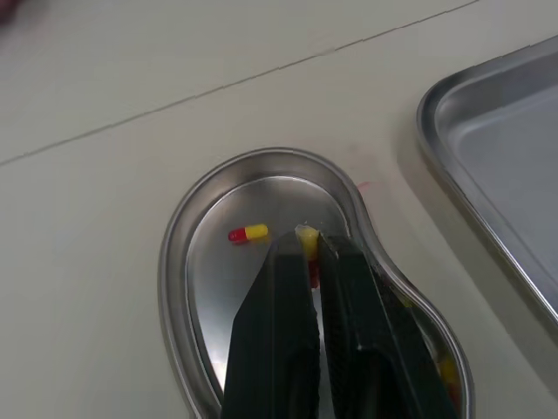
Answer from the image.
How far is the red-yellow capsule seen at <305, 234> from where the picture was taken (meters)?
0.099 meters
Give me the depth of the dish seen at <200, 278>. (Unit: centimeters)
19.7 centimeters
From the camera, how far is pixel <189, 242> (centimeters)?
20.7 centimeters
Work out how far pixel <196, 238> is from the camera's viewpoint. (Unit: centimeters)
20.9 centimeters
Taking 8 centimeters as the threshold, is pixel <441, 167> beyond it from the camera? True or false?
true
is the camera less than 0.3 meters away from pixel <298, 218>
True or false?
true
